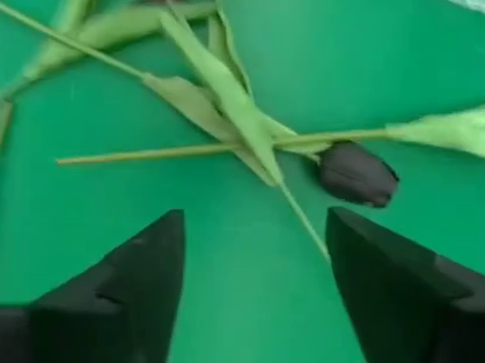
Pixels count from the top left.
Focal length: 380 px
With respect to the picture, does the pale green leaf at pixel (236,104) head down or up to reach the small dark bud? down
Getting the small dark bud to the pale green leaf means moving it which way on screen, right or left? left
